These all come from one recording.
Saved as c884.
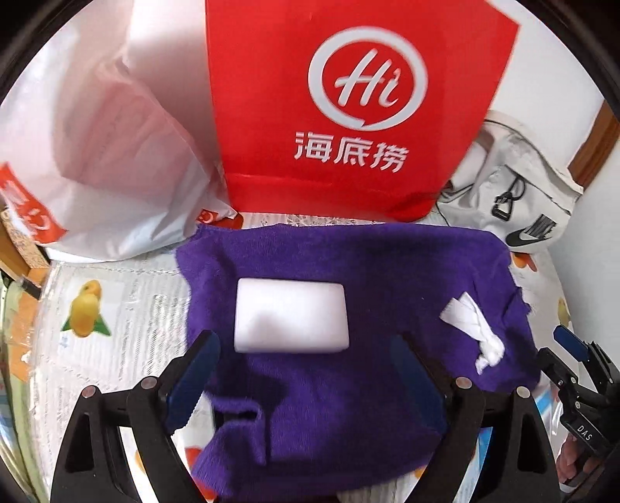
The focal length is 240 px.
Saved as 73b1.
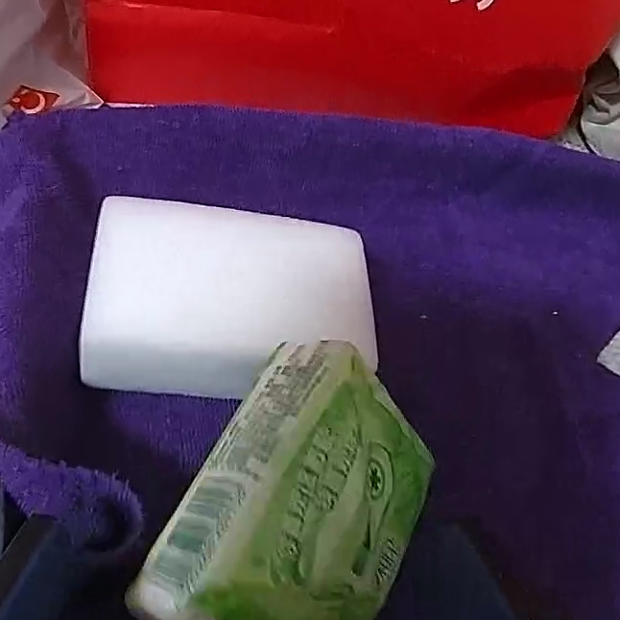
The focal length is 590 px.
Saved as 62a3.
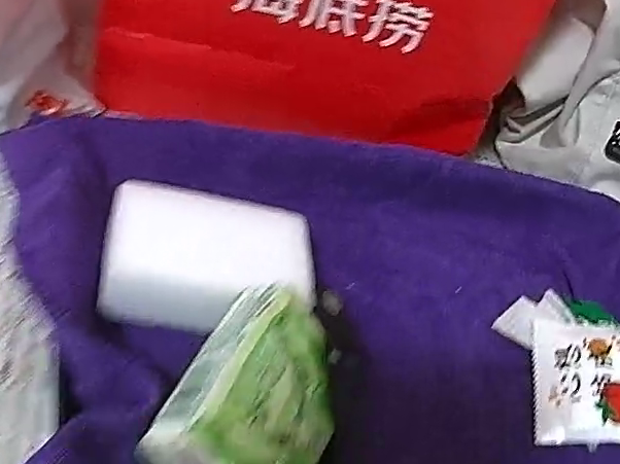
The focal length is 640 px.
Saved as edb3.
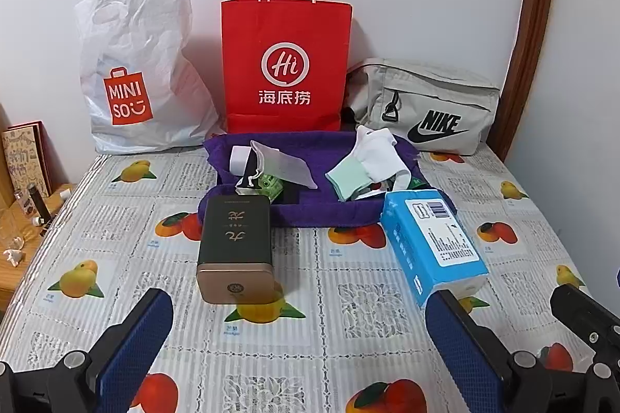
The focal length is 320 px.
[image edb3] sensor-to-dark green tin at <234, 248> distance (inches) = 13
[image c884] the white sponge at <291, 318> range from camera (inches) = 6
